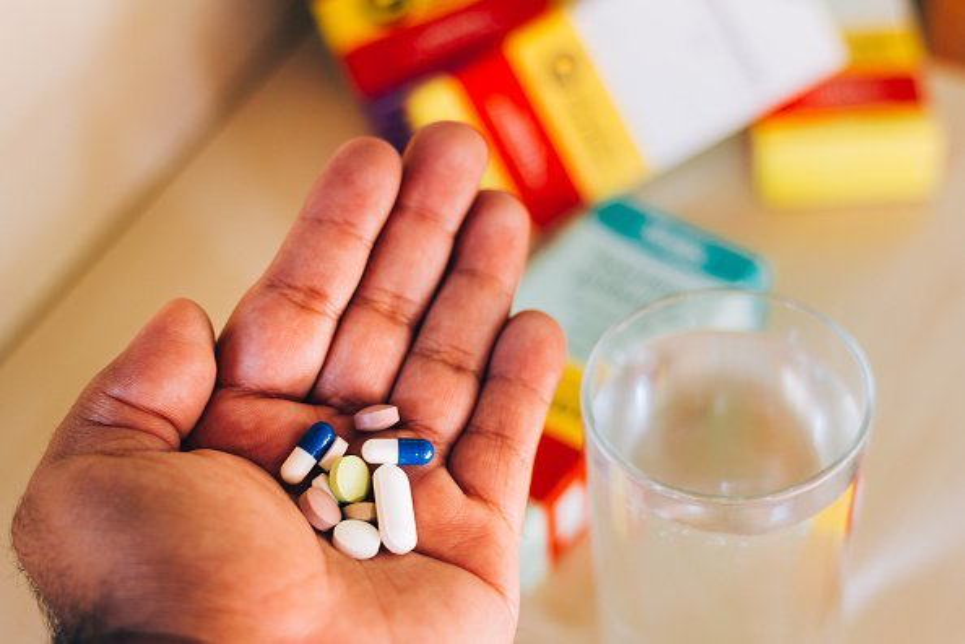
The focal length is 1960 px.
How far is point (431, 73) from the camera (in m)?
0.664
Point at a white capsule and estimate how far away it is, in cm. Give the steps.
Pixel: (395, 509)
Endpoints: (387, 464), (402, 553)
Size in pixels = sqrt((402 - 387)^2 + (553 - 464)^2) = 90 px
Actual size ≈ 2.2 cm
Distance = focal length * actual size / size in pixels = 1960 * 2.2 / 90 = 47.9 cm
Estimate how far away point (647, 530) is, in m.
0.502
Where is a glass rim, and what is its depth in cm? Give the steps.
Pixel: (733, 500)
Endpoints: (580, 402), (873, 405)
Size in pixels = sqrt((873 - 580)^2 + (405 - 402)^2) = 293 px
Actual size ≈ 7.1 cm
Distance = focal length * actual size / size in pixels = 1960 * 7.1 / 293 = 47.5 cm
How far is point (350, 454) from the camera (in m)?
0.507
